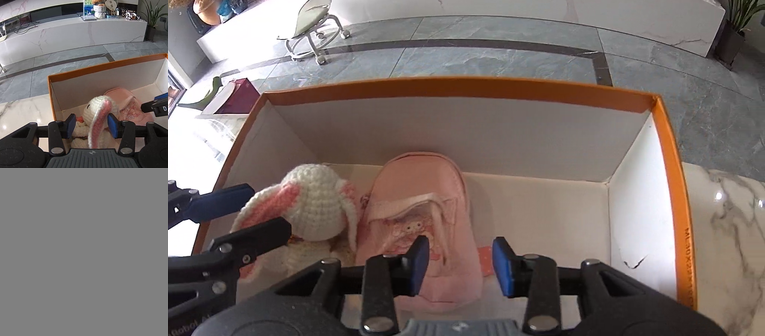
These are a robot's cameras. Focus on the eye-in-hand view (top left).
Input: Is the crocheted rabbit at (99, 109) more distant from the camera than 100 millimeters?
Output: yes
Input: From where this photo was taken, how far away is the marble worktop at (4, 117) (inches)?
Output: 10.5 inches
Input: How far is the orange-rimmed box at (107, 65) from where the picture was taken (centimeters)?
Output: 21.2 centimeters
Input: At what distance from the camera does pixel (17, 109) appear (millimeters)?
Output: 283 millimeters
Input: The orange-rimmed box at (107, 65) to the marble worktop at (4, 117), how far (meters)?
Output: 0.299 meters
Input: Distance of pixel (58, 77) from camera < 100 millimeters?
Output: no
